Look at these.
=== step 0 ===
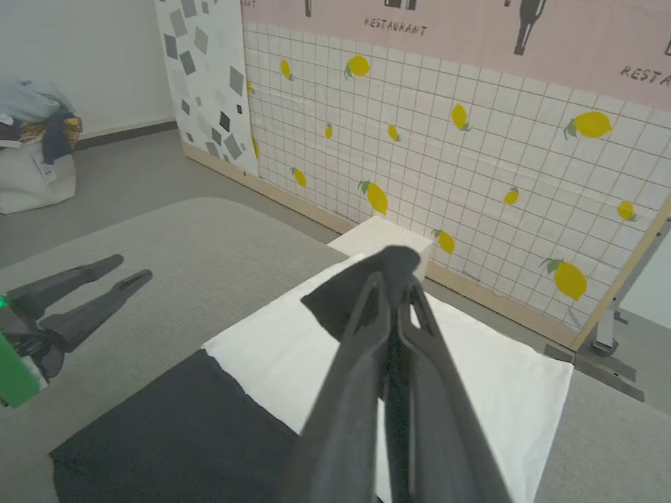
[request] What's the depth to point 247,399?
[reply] 354 mm.
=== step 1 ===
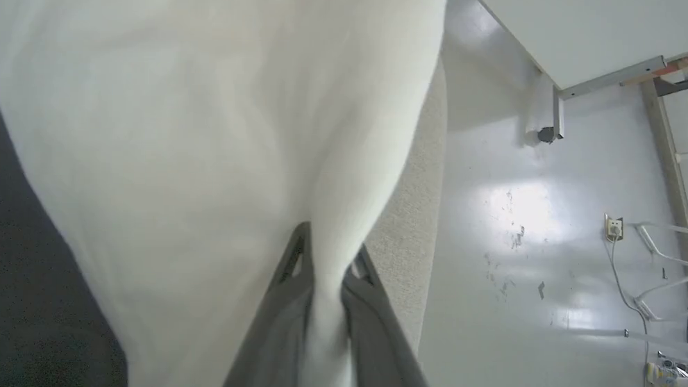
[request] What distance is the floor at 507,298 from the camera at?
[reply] 1156 mm.
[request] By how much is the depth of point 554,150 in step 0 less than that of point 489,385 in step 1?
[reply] 335 mm.
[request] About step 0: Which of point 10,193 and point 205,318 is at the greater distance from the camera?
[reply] Point 10,193.
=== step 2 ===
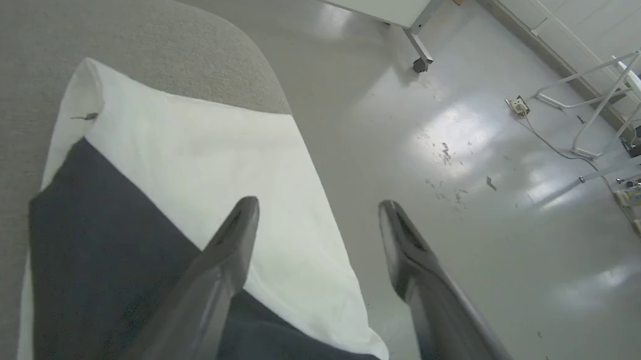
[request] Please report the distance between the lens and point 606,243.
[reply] 1499 mm.
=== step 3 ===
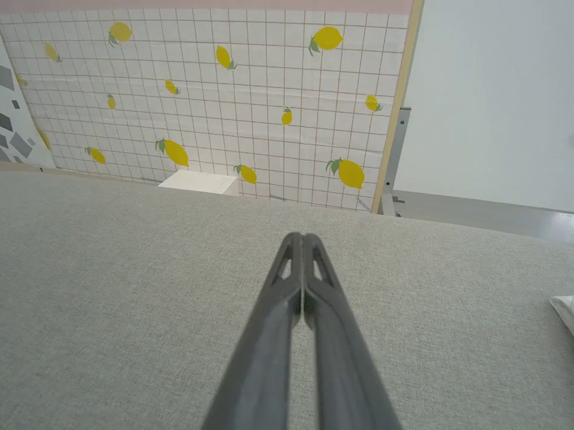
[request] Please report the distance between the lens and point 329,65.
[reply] 766 mm.
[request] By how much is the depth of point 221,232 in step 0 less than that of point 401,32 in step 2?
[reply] 933 mm.
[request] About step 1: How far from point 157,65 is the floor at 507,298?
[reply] 1249 mm.
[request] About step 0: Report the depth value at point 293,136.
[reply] 1233 mm.
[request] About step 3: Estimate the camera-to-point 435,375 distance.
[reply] 220 mm.
